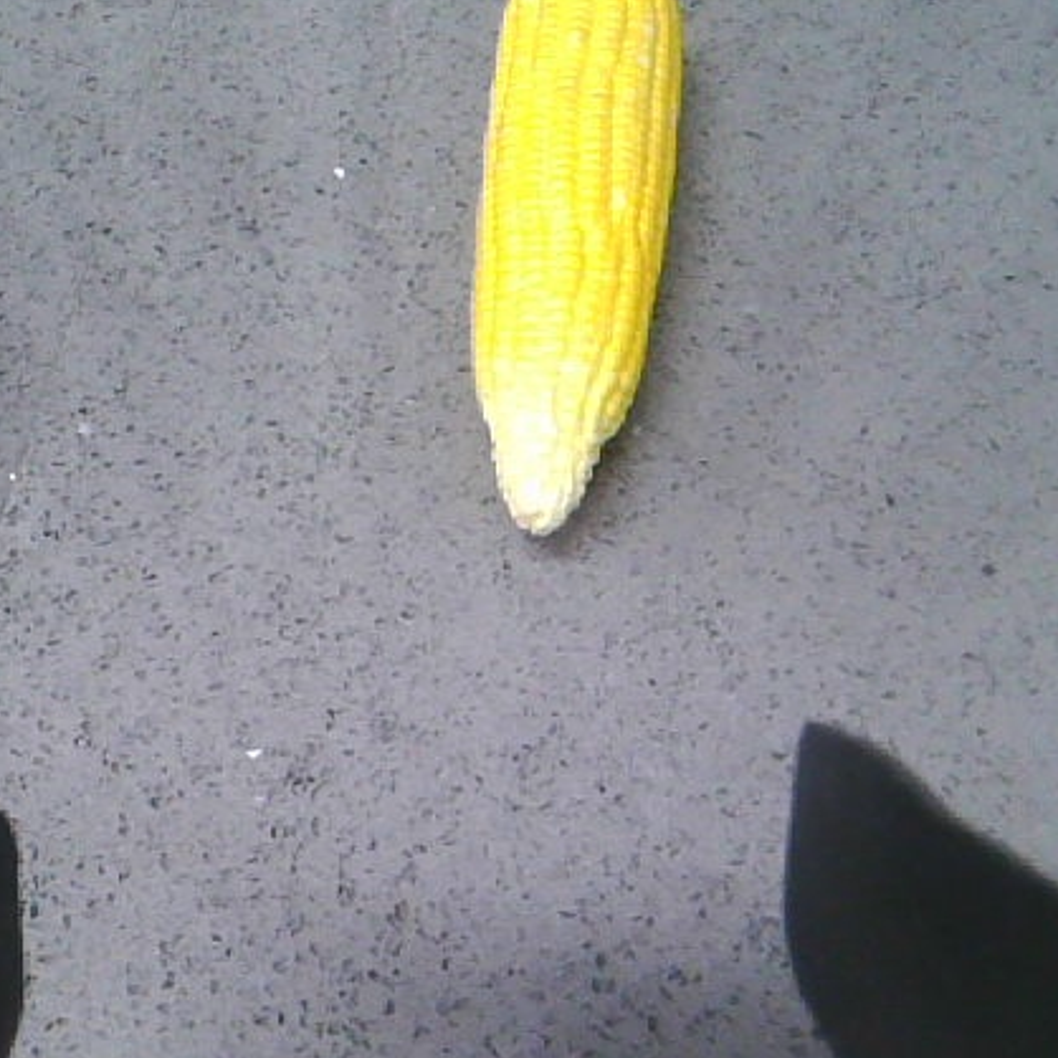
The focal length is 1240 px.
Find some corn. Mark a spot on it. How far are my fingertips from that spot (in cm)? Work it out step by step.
Where the fingertips would meet: at (419, 867), depth: about 11.7 cm
Corn: at (588, 54), depth: about 32.5 cm
Ahead = object depth - fingertip depth = 32.5 - 11.7 = 20.8 cm
Right of the fingertips: about 4.9 cm
Down from the fingertips: about -15.4 cm
Total distance = sqrt(ahead^2 + right^2 + down^2) = sqrt(20.8^2 + 4.9^2 + (-15.4)^2) = 26.3 cm
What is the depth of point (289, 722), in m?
0.277
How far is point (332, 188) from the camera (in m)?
0.365
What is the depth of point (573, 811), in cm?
26.7
